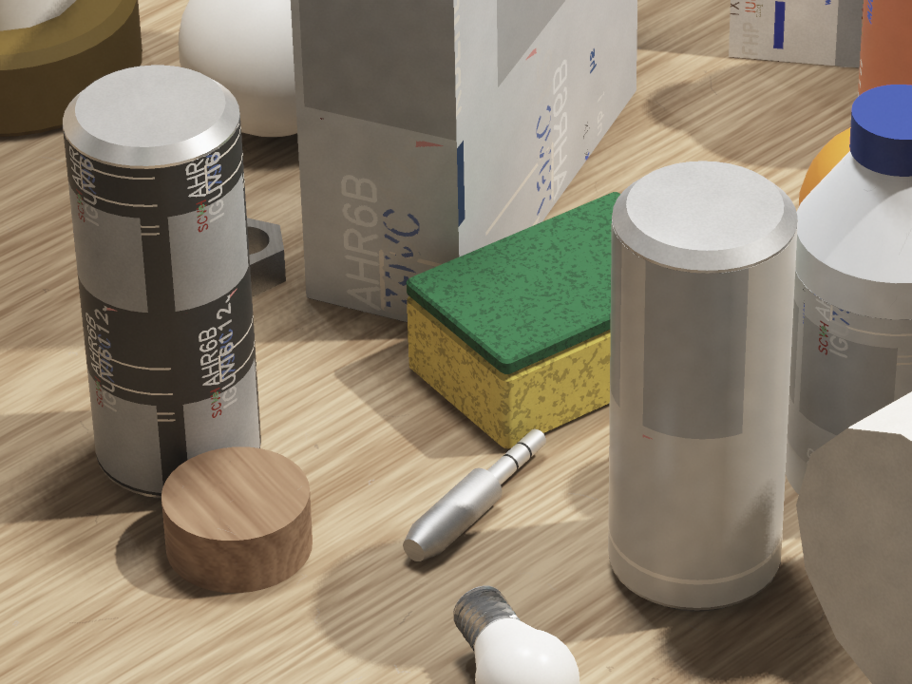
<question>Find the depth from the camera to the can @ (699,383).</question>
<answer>The can @ (699,383) sits 39.7 in from the camera.</answer>
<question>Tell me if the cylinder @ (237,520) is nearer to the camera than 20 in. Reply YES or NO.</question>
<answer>NO</answer>
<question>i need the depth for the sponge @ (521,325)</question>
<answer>The depth of the sponge @ (521,325) is 44.2 in.</answer>
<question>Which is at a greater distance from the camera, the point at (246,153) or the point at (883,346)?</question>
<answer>Of the two, the point at (246,153) and the point at (883,346), the farther is the point at (246,153).</answer>
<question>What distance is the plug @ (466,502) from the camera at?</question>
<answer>The camera is separated from the plug @ (466,502) by 43.0 in.</answer>
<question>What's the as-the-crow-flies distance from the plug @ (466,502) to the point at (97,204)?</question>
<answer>Straight-line distance, the plug @ (466,502) to the point at (97,204): 5.9 in.</answer>
